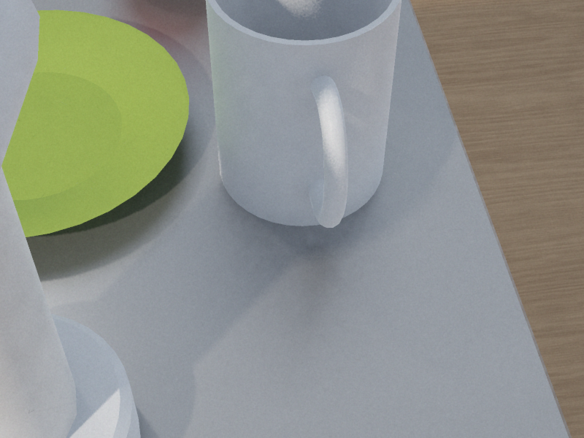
| depth of the spot at pixel (42, 423) | 13 inches |
| depth of the mug at (287, 96) | 16 inches |
| depth of the spot at pixel (575, 412) | 45 inches |
| depth of the spot at pixel (110, 120) | 20 inches |
